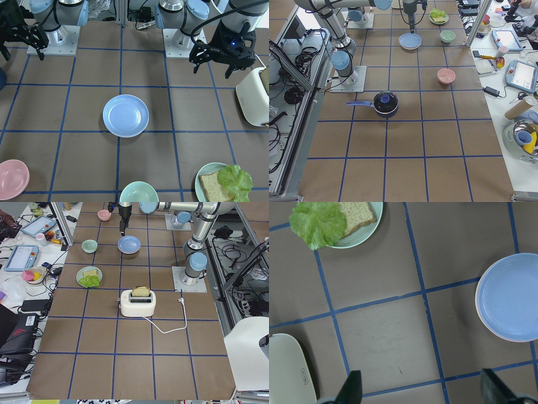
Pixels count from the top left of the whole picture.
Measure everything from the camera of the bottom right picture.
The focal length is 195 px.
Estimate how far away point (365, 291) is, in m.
0.501
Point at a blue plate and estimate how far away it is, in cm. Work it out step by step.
Position in the image: (511, 303)
Endpoints: (506, 256), (506, 340)
Size in the image = 340 − 256 = 84 px
True size ≈ 19.9 cm
Depth = focal length × true size / size in the image = 195 × 19.9 / 84 = 46.2 cm
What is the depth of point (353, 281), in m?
0.500
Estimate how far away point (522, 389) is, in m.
0.511
